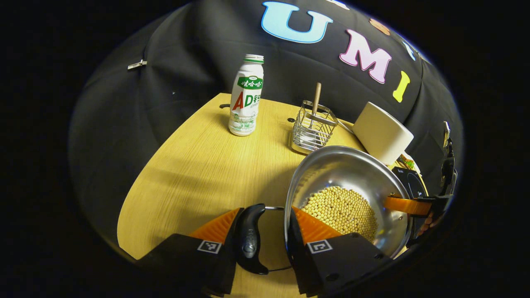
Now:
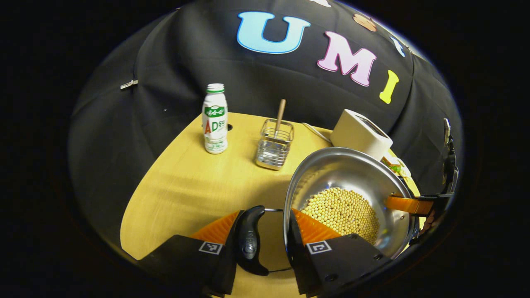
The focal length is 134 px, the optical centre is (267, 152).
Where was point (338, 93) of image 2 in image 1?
[357, 87]
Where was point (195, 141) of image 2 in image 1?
[215, 121]
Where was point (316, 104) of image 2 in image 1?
[335, 96]
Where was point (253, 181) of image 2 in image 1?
[292, 169]
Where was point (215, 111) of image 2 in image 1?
[252, 82]
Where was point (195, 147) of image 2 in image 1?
[215, 128]
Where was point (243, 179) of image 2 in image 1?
[280, 167]
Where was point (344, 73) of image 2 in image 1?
[363, 68]
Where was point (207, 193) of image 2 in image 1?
[237, 184]
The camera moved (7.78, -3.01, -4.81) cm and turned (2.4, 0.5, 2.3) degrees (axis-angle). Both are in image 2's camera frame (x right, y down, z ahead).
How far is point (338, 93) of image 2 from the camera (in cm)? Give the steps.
Same point in image 1: (357, 87)
Lens distortion: too large to triangulate
Estimated depth: about 59.1 cm
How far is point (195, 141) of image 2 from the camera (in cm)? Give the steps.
Same point in image 1: (215, 121)
Lens distortion: too large to triangulate
Estimated depth: about 36.0 cm
